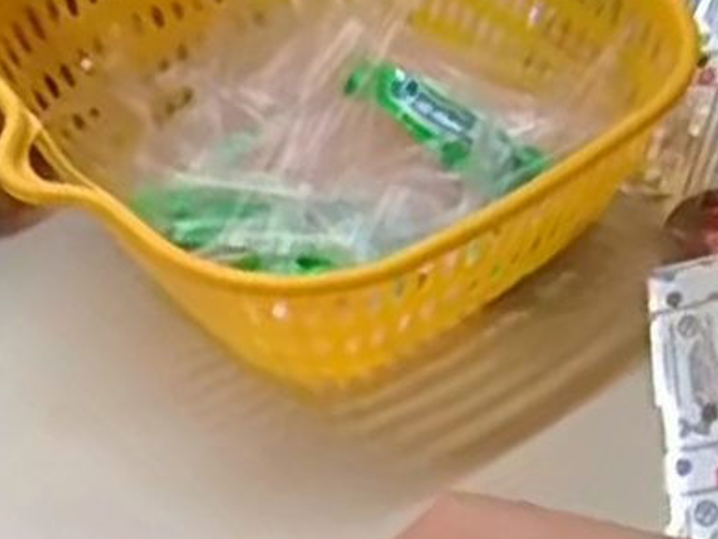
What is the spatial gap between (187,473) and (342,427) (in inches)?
1.88

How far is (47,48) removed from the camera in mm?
500

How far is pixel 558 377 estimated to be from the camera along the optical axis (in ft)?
1.499

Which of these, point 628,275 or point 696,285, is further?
point 628,275

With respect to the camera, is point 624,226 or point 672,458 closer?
point 672,458

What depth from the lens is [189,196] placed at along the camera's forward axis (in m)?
0.485

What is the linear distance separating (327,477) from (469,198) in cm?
10.7

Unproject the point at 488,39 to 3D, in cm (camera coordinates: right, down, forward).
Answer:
(4.7, -8.5, 53.4)

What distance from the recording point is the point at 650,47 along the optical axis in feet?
1.553

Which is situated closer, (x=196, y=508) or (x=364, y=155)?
(x=196, y=508)

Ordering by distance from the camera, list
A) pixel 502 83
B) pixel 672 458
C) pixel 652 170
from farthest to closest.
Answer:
1. pixel 502 83
2. pixel 652 170
3. pixel 672 458

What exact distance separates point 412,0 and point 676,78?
16.1cm

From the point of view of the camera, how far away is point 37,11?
1.627ft

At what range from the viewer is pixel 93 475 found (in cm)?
45.5

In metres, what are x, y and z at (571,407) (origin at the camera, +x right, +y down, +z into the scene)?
(0.065, 0.042, 0.447)

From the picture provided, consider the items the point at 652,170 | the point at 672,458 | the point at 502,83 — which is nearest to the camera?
the point at 672,458

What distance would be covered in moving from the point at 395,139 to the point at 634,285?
97 mm

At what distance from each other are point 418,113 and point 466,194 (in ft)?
0.120

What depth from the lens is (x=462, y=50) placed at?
1.790 ft

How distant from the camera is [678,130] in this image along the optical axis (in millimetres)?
482

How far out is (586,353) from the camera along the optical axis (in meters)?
0.461

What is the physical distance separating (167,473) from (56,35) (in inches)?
6.16

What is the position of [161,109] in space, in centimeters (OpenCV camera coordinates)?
(-6.9, -5.6, 52.3)
